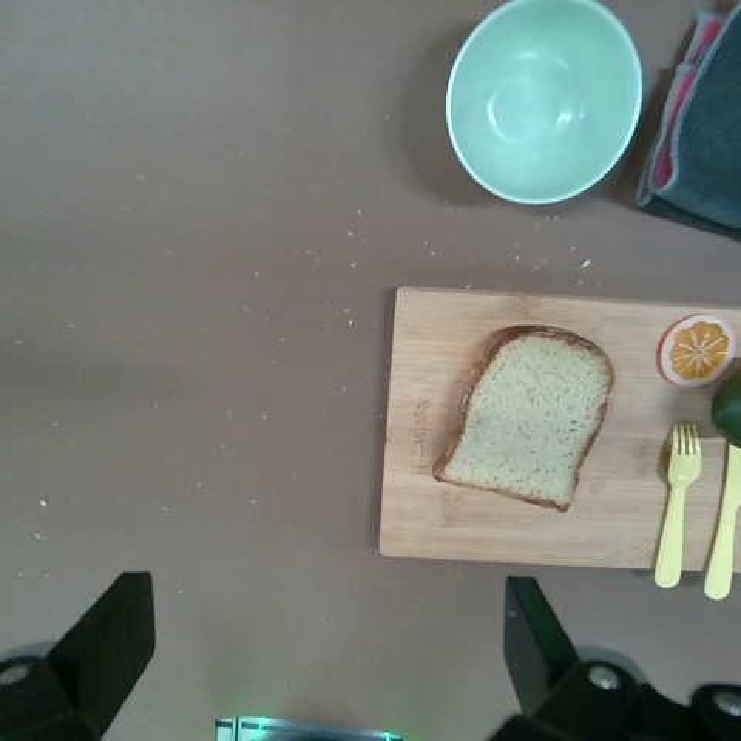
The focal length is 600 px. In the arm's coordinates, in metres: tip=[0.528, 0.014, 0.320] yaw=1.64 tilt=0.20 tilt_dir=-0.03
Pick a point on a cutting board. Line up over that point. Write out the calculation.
Cutting board: pixel (429, 517)
Going straight down, the gripper lands at: (363, 322)
Error right in the picture ≈ 0.054 m
Error up in the picture ≈ -0.170 m
Picture right, in the arm's axes = (cos(yaw), sin(yaw)) = (cos(1.64), sin(1.64)) = (-0.069, 0.998)
Picture up, in the arm's axes = (-sin(yaw), cos(yaw)) = (-0.998, -0.069)
Move = error right × picture right + error up × picture up = 0.054 × (-0.069, 0.998) + (-0.170) × (-0.998, -0.069) = (0.166, 0.066) m
Target = tip + move = (0.528, 0.014) + (0.166, 0.066) = (0.694, 0.080) m
Length of the move = √(0.166² + 0.066²) = 0.179 m
Lined up before moving (within 0.02 m)? 0.179 ≥ 0.02, so no
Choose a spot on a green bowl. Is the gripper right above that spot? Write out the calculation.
Green bowl: pixel (544, 93)
Going straight down, the gripper lands at: (363, 322)
Error right in the picture ≈ 0.124 m
Error up in the picture ≈ 0.161 m
Picture right, in the arm's axes = (cos(yaw), sin(yaw)) = (cos(1.64), sin(1.64)) = (-0.069, 0.998)
Picture up, in the arm's axes = (-sin(yaw), cos(yaw)) = (-0.998, -0.069)
Move = error right × picture right + error up × picture up = 0.124 × (-0.069, 0.998) + 0.161 × (-0.998, -0.069) = (-0.169, 0.113) m
Target = tip + move = (0.528, 0.014) + (-0.169, 0.113) = (0.359, 0.127) m
Length of the move = √((-0.169)² + 0.113²) = 0.203 m
Lined up (within 0.02 m)? 0.203 ≥ 0.02, so no
